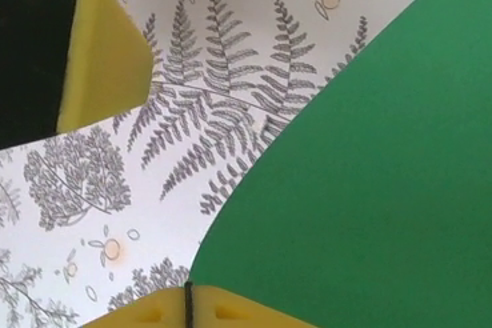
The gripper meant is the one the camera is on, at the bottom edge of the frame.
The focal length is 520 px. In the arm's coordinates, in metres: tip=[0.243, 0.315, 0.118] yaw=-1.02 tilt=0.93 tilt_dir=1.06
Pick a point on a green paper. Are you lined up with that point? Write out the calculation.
Green paper: pixel (343, 247)
Where the gripper would land if lowered straight down: (355, 301)
Error right in the image ~ 0.009 m (measured in the arm's xy plane; from this camera angle, the point appears left of the landing spot)
Error up in the image ~ 0.016 m
Image right, in the arm's axes = (cos(yaw), sin(yaw)) = (cos(-1.02), sin(-1.02)) = (0.523, -0.852)
Image up, in the arm's axes = (-sin(yaw), cos(yaw)) = (0.852, 0.523)
Move = error right * image right + error up * image up = 0.009 * (0.523, -0.852) + 0.016 * (0.852, 0.523) = (0.018, 0.001) m
Goal = tip + move = (0.243, 0.315) + (0.018, 0.001) = (0.261, 0.316) m
Distance to move = sqrt(0.018**2 + 0.001**2) = 0.018 m
Lined up (within 0.02 m)? 0.018 < 0.02, so yes
